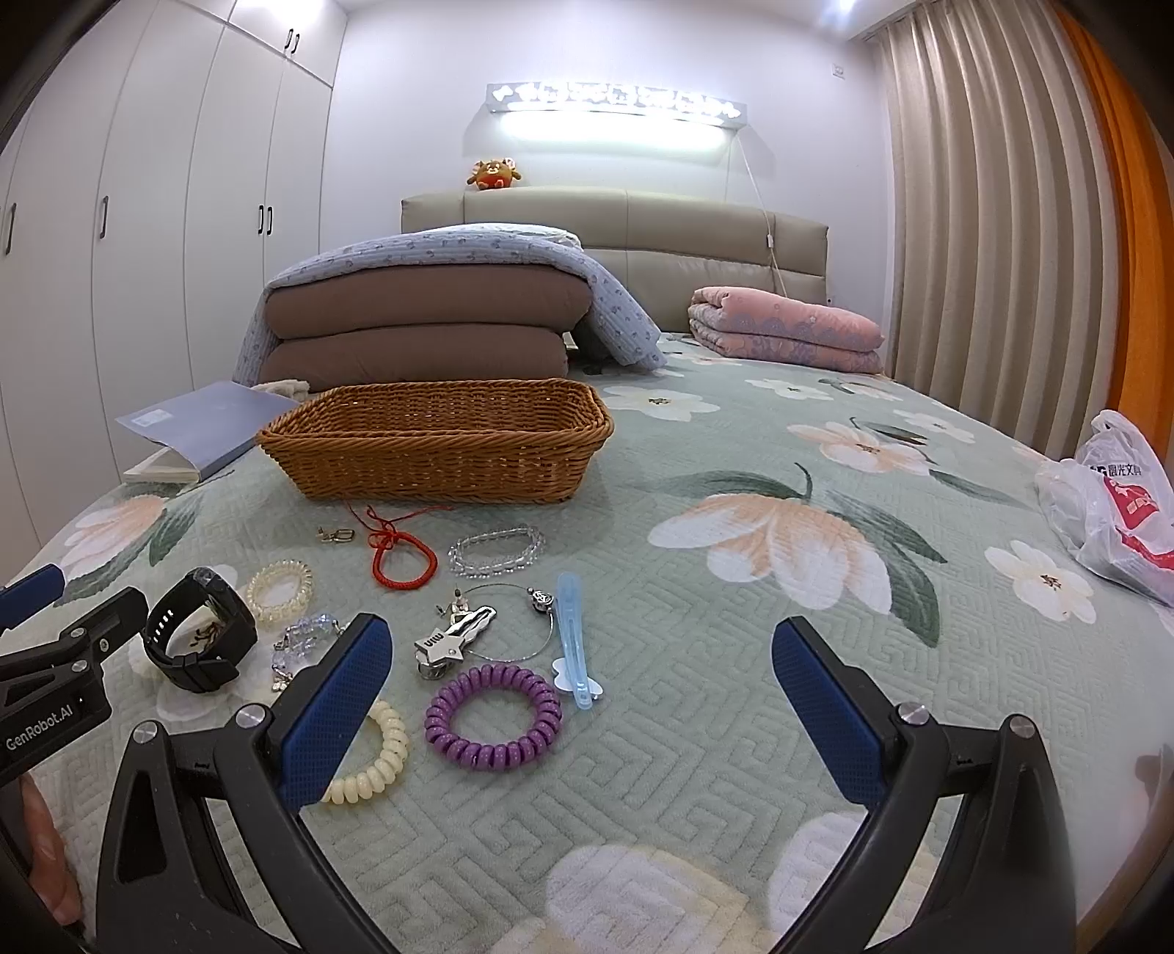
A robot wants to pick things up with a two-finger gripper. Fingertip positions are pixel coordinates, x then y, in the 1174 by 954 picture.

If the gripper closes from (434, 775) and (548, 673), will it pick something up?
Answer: Yes

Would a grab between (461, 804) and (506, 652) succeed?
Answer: Yes

